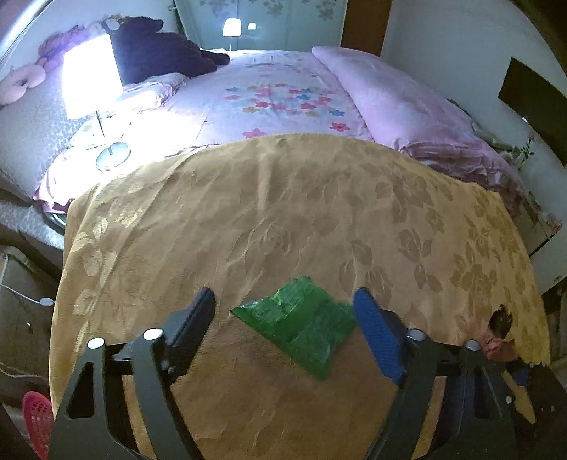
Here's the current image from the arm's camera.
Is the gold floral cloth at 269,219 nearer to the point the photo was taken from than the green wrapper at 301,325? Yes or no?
No

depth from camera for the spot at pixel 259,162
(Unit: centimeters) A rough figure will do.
20

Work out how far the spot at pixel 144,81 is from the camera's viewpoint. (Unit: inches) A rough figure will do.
27

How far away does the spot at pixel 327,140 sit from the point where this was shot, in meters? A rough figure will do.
0.25

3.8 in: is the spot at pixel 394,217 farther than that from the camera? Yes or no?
Yes

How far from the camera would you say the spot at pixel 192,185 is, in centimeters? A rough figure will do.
18

